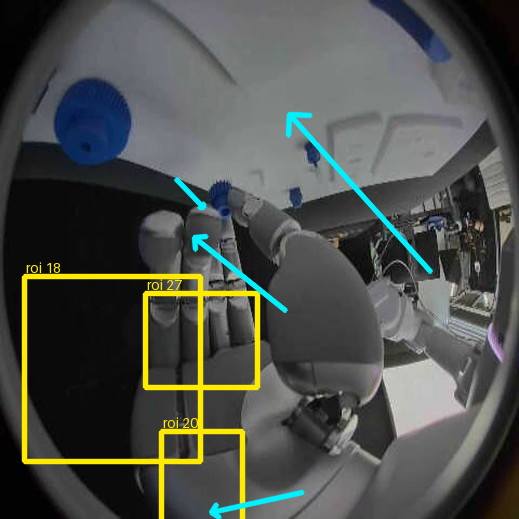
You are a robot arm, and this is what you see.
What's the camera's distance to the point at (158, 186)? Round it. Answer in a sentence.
In this image, the depth of the point at (158, 186) is roughly 16 centimetres.
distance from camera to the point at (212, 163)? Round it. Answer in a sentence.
In camera coordinates, the point at (212, 163) has a depth of 14 centimetres.
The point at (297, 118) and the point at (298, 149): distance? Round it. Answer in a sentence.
In the real scene, the point at (297, 118) and the point at (298, 149) are separated by 4 centimetres, point to point.
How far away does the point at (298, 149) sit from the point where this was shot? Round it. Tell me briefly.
The point at (298, 149) is at a depth of 13 centimetres.
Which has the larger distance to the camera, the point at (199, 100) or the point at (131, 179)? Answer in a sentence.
In terms of distance to the camera, between the point at (199, 100) and the point at (131, 179) the larger belongs to the point at (131, 179).
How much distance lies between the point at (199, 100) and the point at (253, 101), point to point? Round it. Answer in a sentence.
Between the point at (199, 100) and the point at (253, 101), the distance is 4 centimetres.
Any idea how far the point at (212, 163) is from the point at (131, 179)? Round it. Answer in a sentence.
The distance separating the point at (212, 163) and the point at (131, 179) is roughly 10 centimetres.
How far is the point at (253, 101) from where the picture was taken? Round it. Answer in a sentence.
The point at (253, 101) appears at a camera distance of 8 centimetres.
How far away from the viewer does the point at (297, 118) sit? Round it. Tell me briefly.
The point at (297, 118) is at a depth of 9 centimetres.
